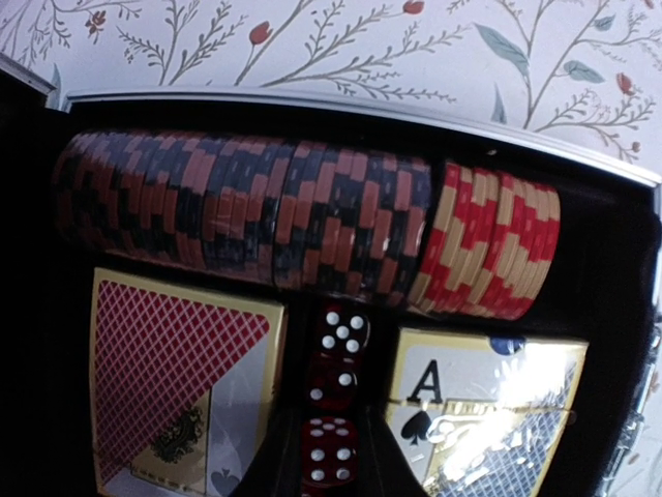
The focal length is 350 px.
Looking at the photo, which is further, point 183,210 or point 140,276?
point 140,276

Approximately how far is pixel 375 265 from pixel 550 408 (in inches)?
3.08

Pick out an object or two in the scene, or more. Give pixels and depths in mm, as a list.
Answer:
- ace-faced deck (486,414): 90 mm
- lowest die (331,450): 78 mm
- red-backed deck (171,378): 94 mm

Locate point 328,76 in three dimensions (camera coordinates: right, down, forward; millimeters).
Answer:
(0, -61, 119)

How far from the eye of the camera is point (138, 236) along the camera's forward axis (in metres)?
0.079

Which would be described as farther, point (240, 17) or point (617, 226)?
point (240, 17)

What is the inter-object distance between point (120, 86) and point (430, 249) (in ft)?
0.459

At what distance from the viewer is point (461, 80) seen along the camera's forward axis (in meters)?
0.116

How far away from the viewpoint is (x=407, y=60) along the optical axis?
117mm

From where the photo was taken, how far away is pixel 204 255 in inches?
3.13

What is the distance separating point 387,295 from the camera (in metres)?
0.080

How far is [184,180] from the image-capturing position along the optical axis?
7.6 centimetres

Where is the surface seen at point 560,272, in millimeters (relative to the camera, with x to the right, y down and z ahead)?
(74, 9, 96)

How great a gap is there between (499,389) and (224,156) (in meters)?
0.098

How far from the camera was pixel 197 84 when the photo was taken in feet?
0.398

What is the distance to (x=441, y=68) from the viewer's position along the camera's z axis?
0.381ft

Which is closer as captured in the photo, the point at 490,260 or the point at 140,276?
the point at 490,260

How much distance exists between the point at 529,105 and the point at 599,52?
5.7 cm
